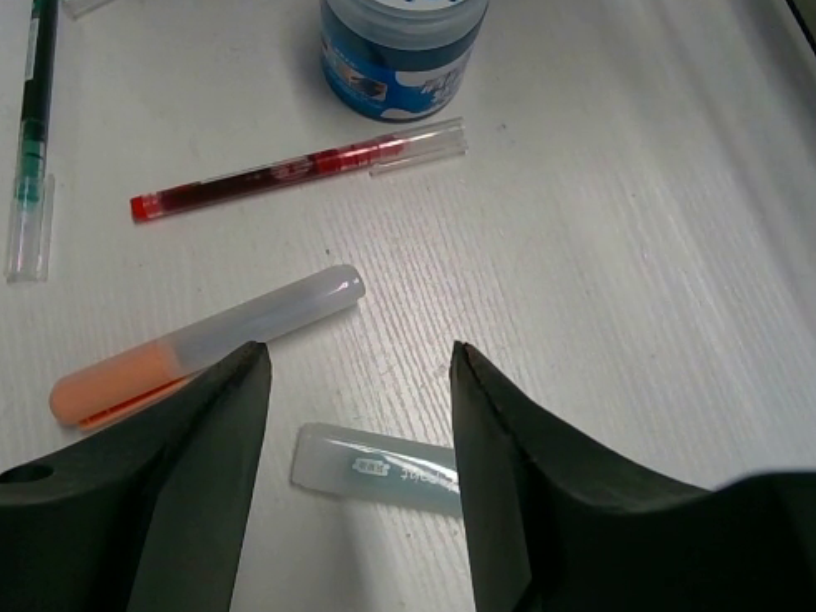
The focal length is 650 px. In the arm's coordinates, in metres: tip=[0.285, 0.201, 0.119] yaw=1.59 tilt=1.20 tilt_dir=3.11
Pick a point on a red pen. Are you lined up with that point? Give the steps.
Red pen: pixel (416, 145)
Going straight down, the gripper lands at: (338, 415)
Gap right in the picture: about 0.030 m
Gap up in the picture: about 0.113 m
Picture right, in the arm's axes = (cos(yaw), sin(yaw)) = (cos(1.59), sin(1.59)) = (-0.019, 1.000)
Picture up, in the arm's axes = (-sin(yaw), cos(yaw)) = (-1.000, -0.019)
Move = gap right * picture right + gap up * picture up = 0.030 * (-0.019, 1.000) + 0.113 * (-1.000, -0.019) = (-0.114, 0.028) m
Goal = tip + move = (0.285, 0.201) + (-0.114, 0.028) = (0.171, 0.229) m
Distance to move = sqrt((-0.114)^2 + 0.028^2) = 0.117 m
Lined up (within 0.02 m)? 0.117 >= 0.02, so no
